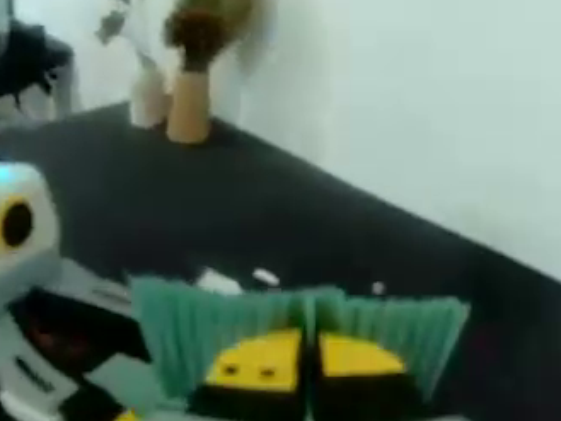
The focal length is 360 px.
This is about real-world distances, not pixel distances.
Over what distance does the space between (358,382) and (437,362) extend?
0.049 m

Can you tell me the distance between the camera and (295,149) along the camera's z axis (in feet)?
2.285

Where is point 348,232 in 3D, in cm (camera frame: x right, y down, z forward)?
(10.1, 3.4, 53.1)

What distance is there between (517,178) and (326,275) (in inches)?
12.96

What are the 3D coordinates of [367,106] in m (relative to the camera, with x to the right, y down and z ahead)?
(0.145, -0.172, 0.567)

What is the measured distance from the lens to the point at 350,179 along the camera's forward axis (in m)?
0.651

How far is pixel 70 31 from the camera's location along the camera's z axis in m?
1.110

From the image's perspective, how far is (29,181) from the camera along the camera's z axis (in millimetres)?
150

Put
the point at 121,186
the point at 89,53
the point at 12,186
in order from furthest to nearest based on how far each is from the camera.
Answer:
the point at 89,53 > the point at 121,186 > the point at 12,186

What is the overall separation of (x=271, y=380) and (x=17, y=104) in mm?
2555

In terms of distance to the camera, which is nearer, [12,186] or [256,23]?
[12,186]

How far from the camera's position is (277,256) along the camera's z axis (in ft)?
1.545

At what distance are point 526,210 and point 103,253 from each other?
0.618m

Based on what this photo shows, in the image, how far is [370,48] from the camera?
20.38 inches

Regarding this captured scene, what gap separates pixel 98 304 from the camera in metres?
0.180

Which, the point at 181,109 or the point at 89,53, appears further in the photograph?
the point at 89,53

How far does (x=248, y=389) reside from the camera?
0.082 m

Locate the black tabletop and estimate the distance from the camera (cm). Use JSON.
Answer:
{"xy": [466, 261], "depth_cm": 50.5}
